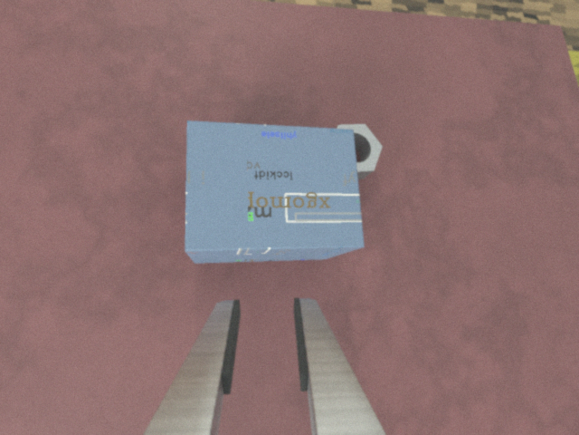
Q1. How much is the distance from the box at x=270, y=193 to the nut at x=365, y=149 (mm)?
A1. Approximately 121mm.

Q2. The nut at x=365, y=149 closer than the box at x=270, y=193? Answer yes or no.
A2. no

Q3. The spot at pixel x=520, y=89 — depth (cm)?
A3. About 33.3cm from the camera.

